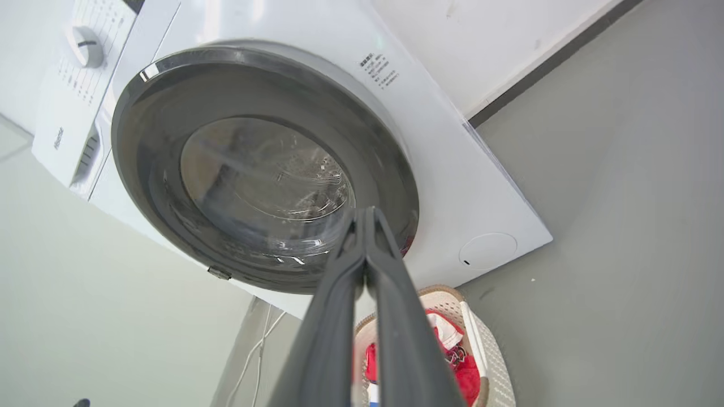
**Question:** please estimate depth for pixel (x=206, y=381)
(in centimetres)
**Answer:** 111.4 cm, roughly.

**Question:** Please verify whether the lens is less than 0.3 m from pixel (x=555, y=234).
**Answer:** No

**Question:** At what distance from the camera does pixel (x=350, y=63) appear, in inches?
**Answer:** About 14.1 in from the camera.

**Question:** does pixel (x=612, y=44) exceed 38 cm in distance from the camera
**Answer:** Yes

